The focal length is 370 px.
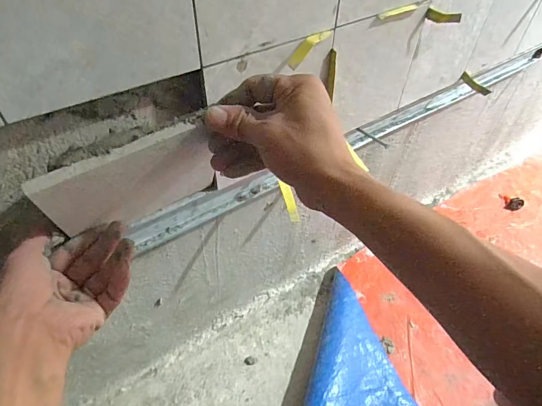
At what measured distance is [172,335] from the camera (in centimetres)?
62.7

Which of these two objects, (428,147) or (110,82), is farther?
(428,147)

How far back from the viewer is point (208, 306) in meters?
0.635

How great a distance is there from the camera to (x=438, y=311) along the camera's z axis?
0.240 metres

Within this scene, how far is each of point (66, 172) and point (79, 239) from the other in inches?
4.47

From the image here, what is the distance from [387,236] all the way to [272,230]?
0.358 metres

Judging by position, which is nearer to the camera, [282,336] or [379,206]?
[379,206]

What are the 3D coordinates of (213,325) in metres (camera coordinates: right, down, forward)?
(-0.107, 0.227, 0.687)

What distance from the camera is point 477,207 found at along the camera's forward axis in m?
0.962

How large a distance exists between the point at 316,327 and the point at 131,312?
35.9cm

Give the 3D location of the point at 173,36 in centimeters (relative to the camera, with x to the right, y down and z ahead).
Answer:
(-7.5, -12.8, 28.7)

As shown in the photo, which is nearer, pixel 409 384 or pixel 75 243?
pixel 75 243

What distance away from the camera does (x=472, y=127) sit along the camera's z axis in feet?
2.739

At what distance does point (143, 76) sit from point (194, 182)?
0.428 feet

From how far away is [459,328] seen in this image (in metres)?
0.234

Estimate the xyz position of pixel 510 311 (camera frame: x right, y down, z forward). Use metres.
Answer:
(0.136, 0.062, 0.213)

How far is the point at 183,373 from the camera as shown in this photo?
0.659 meters

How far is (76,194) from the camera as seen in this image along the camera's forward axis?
27.2 cm

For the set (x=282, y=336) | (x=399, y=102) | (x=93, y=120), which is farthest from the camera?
(x=282, y=336)

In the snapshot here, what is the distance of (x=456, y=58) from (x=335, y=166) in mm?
435

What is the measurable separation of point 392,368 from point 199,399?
13.41 inches

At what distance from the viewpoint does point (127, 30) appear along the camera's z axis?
0.266m

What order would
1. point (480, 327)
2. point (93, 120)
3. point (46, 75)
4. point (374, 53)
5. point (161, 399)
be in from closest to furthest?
1. point (480, 327)
2. point (46, 75)
3. point (93, 120)
4. point (374, 53)
5. point (161, 399)
